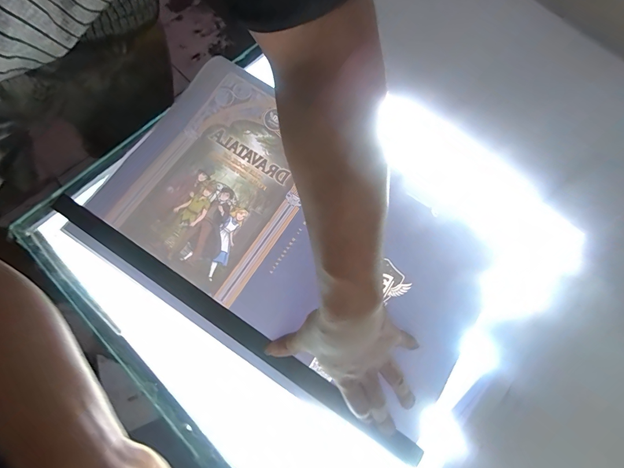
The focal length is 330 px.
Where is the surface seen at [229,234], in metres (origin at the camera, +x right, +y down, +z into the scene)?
(-0.104, 0.000, 0.408)

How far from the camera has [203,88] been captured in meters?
0.458

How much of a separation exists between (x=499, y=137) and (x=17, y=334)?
0.817 meters

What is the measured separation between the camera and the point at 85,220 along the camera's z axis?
15.54 inches

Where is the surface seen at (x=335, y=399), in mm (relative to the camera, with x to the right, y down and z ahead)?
(24, 184, 374)

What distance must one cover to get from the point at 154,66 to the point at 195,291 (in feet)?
1.301

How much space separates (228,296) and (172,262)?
0.261 ft

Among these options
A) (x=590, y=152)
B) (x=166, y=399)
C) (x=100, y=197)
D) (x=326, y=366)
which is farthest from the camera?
(x=590, y=152)

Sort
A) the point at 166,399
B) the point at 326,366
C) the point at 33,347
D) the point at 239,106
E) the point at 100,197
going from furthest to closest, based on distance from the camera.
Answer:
the point at 239,106
the point at 100,197
the point at 166,399
the point at 326,366
the point at 33,347

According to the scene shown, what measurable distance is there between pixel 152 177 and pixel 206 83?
0.160 m

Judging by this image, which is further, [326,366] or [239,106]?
[239,106]

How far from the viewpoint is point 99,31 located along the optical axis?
0.426 meters

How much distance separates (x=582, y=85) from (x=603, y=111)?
0.053 meters

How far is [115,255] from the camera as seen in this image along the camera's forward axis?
38.8cm

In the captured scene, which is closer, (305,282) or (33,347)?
(33,347)

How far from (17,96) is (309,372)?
0.498 meters

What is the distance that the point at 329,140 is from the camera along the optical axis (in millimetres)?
233

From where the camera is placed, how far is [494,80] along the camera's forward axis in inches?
25.60

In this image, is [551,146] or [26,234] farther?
[551,146]

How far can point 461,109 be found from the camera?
28.63 inches

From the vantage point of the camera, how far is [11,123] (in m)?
0.390

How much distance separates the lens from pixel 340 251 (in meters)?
0.264

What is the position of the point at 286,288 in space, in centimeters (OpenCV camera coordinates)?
(-3.2, 6.6, 39.6)
